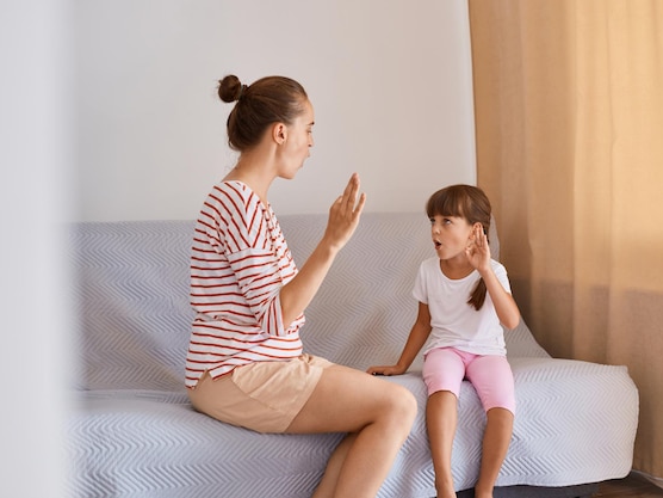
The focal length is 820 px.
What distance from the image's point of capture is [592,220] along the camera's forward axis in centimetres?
240

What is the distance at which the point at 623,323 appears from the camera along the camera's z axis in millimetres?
2291

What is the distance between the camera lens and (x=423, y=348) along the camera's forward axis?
8.01 feet

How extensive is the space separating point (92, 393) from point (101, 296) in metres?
0.30

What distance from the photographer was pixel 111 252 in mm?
2242

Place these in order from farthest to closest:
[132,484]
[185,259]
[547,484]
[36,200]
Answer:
[185,259] → [547,484] → [132,484] → [36,200]

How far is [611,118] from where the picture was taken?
228 centimetres

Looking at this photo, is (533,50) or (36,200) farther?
(533,50)

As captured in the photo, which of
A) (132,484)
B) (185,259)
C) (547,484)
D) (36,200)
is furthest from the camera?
(185,259)

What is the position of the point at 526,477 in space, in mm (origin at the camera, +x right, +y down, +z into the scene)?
(457, 534, 1927)

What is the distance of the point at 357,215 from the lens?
156 centimetres

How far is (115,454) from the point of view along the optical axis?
5.20 feet

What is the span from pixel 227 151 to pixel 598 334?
130cm

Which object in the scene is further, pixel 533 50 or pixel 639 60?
pixel 533 50

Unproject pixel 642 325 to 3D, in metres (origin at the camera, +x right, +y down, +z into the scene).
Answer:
(0.85, 0.21, 2.24)

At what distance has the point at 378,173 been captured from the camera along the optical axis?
296 centimetres

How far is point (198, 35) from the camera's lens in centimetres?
270

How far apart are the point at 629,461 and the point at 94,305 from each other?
4.69 feet

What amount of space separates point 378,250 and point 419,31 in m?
0.94

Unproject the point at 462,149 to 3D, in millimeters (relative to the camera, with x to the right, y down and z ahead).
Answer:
(488, -370, 3071)

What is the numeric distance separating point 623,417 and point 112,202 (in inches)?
64.3

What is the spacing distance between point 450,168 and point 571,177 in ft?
2.09

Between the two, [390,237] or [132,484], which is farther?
[390,237]
